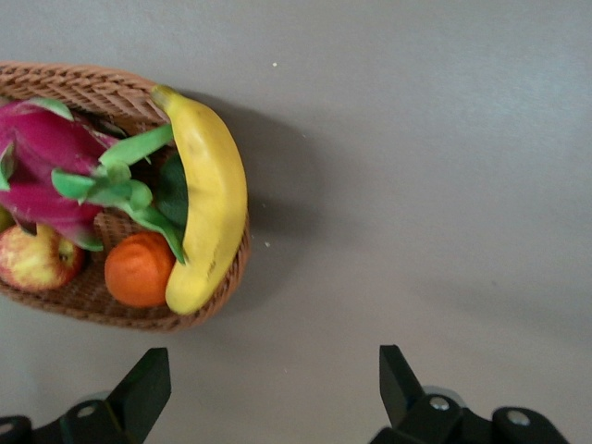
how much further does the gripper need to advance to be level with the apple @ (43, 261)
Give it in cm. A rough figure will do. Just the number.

18

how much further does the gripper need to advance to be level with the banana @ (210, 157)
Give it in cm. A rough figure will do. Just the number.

9

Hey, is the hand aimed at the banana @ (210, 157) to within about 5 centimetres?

no

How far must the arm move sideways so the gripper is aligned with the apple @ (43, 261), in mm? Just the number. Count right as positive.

-232

